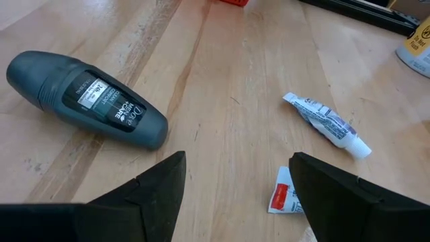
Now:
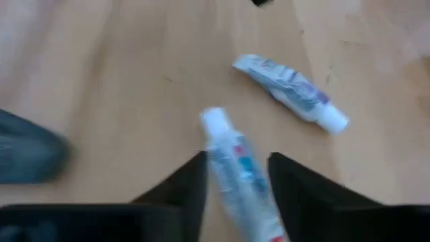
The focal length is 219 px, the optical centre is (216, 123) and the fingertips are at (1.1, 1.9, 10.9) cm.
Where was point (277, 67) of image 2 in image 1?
[316, 104]
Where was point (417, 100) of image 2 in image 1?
[421, 150]
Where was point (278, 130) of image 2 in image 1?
[316, 150]
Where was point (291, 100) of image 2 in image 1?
[327, 129]
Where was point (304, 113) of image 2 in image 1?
[337, 140]
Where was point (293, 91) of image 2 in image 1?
[329, 121]
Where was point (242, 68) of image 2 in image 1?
[289, 100]
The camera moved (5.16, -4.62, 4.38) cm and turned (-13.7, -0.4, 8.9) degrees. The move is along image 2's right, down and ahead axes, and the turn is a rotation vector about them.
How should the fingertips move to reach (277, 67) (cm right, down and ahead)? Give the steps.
Same point in image 1: (316, 104)
Lens distortion: small
Without the rotation = (316, 104) rotated by (13.7, 0.4, -8.9) degrees = (315, 32)
Shift in x = 315 − 277 = 38 px
Pixels from centre = 315 − 216 = 99 px
Depth = (focal length × move right − pixels from centre × move ahead) ÷ shift = (219 × 5.16 − 99 × 4.38) ÷ 38 = (1130.04 − 433.62) ÷ 38 = 696.42 ÷ 38 = 18.3 cm
Right of the camera = (x − centre x) × depth ÷ focal length = (277 − 216) × 18.3 ÷ 219 = 5.1 cm
Down from the camera = (y − centre y) × depth ÷ focal length = (67 − 123) × 18.3 ÷ 219 = -4.7 cm
Offset = (right, down, depth) − fingertips = (5.1, -4.7, 18.3) − (1.1, 1.9, 10.9) = (4.0, -6.6, 7.4) cm
Would closing now pinch that exact spot? no
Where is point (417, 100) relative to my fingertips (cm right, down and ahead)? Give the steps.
Same point in image 1: (421, 150)
Lens distortion: small
Without the rotation = (421, 150) rotated by (13.7, 0.4, -8.9) degrees = (425, 65)
Shift in y = 65 − 100 = -35 px
Pixels from centre = 65 − 123 = -58 px
Depth = (focal length × move down − pixels from centre × move ahead) ÷ shift = (219 × (-4.62) − (-58) × 4.38) ÷ (-35) = (-1011.78 − (-254.04)) ÷ (-35) = -757.74 ÷ (-35) = 21.6 cm
Right of the camera ≈ 20.1 cm
Down from the camera ≈ -2.3 cm
Offset = (right, down, depth) − fingertips = (20.1, -2.3, 21.6) − (1.1, 1.9, 10.9) = (19.0, -4.2, 10.7) cm
Would closing now pinch that exact spot? no
